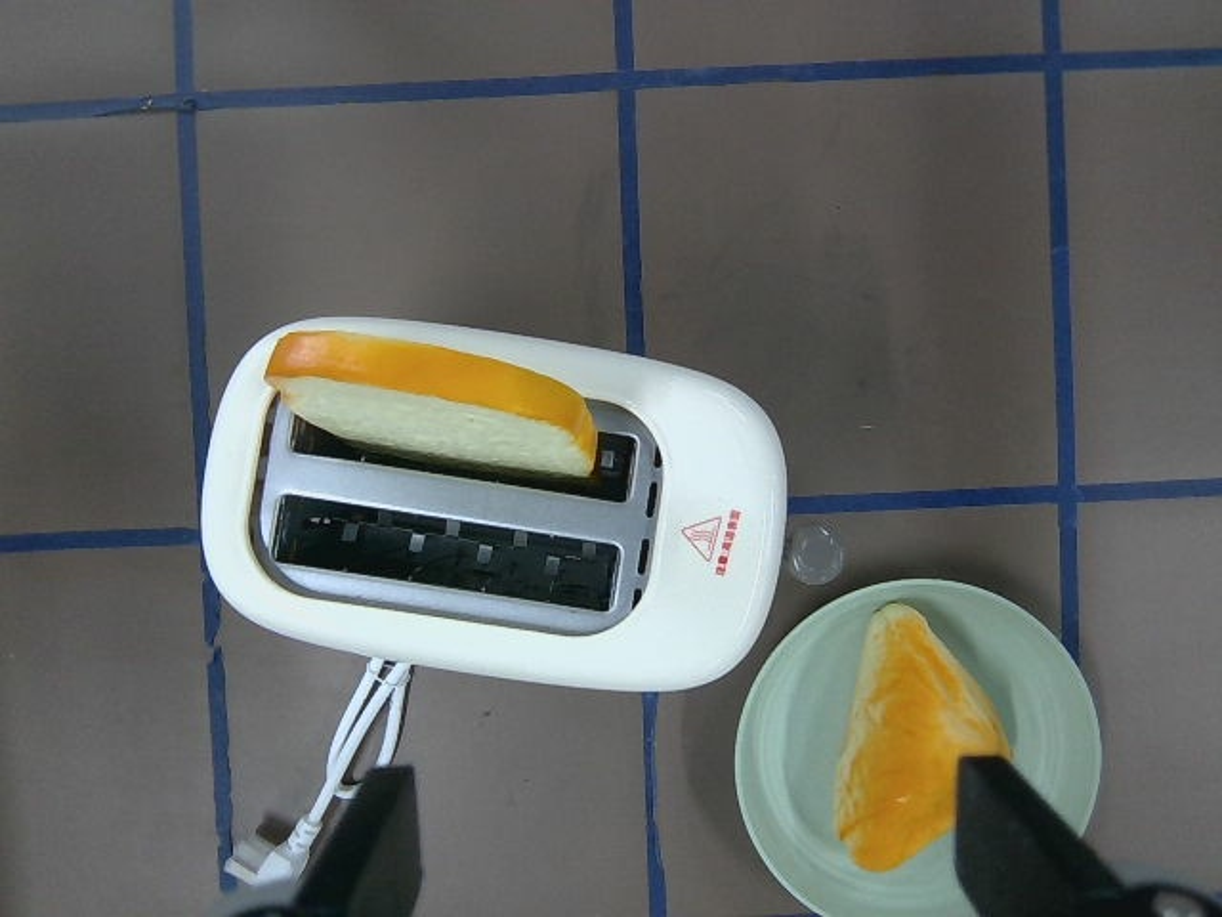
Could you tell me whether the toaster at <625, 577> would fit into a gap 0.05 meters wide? No.
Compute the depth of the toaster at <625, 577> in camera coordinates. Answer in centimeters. The camera is 33.8 centimeters from the toaster at <625, 577>.
